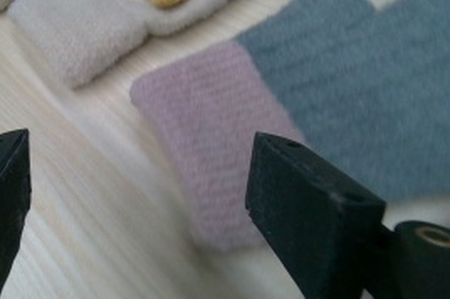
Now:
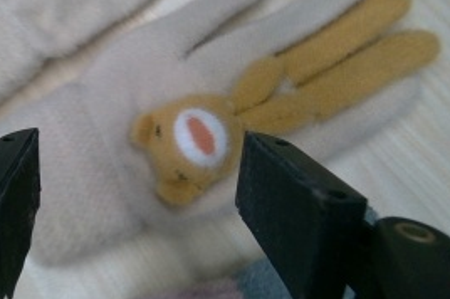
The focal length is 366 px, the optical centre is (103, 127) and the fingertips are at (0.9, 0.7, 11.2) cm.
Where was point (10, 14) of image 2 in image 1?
out of view
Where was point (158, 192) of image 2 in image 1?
[153, 3]
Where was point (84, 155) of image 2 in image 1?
out of view
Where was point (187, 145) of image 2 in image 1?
out of view
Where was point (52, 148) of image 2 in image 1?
out of view
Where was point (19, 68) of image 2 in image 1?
out of view
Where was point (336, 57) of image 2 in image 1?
out of view
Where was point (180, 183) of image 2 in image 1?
out of view
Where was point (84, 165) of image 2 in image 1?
[90, 1]
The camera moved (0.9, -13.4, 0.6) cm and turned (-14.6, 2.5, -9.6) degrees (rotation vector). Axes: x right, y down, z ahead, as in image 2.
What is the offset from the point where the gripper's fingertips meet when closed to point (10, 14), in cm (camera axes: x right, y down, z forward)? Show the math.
Match in image 1: out of view, so can't triangulate
Depth: about 18.6 cm
Right of the camera = (x - centre x) * depth / focal length = (10 - 103) * 18.6 / 366 = -4.7 cm
Down from the camera = (y - centre y) * depth / focal length = (14 - 127) * 18.6 / 366 = -5.7 cm
From the fingertips = (right, down, depth) - fingertips = (-4.7, -5.7, 18.6) - (0.9, 0.7, 11.2) = (-5.6, -6.4, 7.4) cm
Between the fingers? no
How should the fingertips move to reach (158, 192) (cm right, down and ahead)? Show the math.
Match in image 1: (153, 3)
Lens distortion: small
Without the rotation = (153, 3) rotated by (14.6, -2.5, 9.6) degrees = (173, -101)
Disparity in y = -101 - 192 = -293 px
Pixels from centre = -101 - 127 = -228 px
Depth = (focal length * move down - pixels from centre * move ahead) / disparity = (366 * (-13.4) - (-228) * 0.6) / (-293) = (-4904.4 - (-136.8)) / (-293) = -4767.6 / (-293) = 16.3 cm
Right of the camera = (x - centre x) * depth / focal length = (158 - 103) * 16.3 / 366 = 2.4 cm
Down from the camera = (y - centre y) * depth / focal length = (192 - 127) * 16.3 / 366 = 2.9 cm
From the fingertips = (right, down, depth) - fingertips = (2.4, 2.9, 16.3) - (0.9, 0.7, 11.2) = (1.5, 2.2, 5.1) cm
Between the fingers? no
